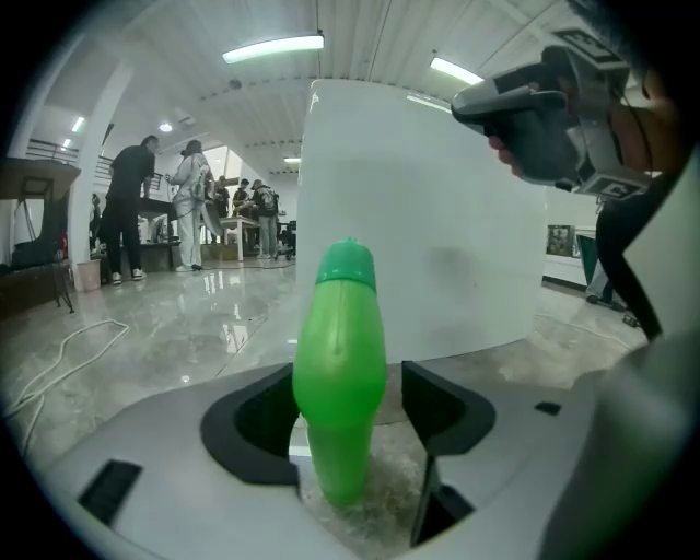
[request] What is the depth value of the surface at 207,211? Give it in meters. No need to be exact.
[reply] ~1.45 m
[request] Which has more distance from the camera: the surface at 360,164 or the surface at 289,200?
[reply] The surface at 289,200
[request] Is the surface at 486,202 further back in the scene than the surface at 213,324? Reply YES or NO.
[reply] NO
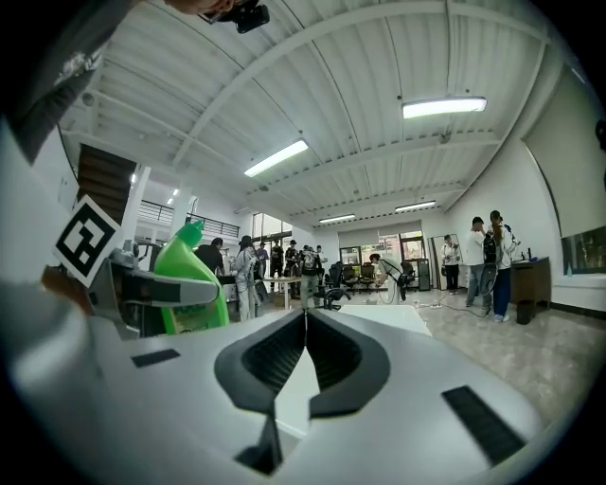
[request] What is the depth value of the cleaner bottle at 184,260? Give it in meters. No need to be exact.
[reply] ~0.15 m
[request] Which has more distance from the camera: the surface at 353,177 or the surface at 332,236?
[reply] The surface at 332,236
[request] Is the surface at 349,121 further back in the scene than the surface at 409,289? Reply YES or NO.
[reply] NO
